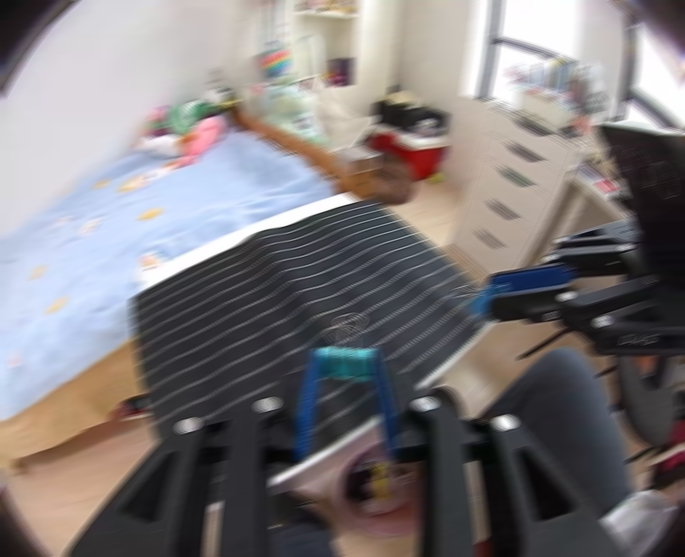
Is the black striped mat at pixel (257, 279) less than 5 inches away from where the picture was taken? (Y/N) N
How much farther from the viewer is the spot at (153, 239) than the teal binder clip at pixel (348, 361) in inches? approximately 13.7 inches
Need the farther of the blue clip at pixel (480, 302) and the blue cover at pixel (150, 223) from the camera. the blue cover
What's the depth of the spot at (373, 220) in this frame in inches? approximately 16.4 inches
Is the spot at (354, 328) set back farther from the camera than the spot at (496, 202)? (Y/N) N
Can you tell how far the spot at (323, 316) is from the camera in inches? approximately 11.3 inches
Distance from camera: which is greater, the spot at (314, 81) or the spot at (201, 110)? the spot at (314, 81)
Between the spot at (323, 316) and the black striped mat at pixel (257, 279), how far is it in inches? approximately 4.1 inches
